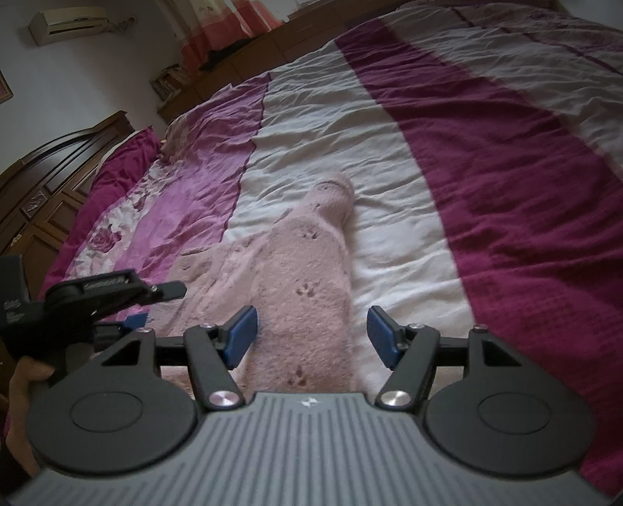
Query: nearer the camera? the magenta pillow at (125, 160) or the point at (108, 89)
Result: the magenta pillow at (125, 160)
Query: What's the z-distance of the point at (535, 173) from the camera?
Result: 0.204 metres
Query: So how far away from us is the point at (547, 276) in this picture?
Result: 0.147 metres
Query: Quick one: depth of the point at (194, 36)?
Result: 1.956 metres
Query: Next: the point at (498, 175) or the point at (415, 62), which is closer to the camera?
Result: the point at (498, 175)
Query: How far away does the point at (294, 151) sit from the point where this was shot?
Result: 0.487 metres
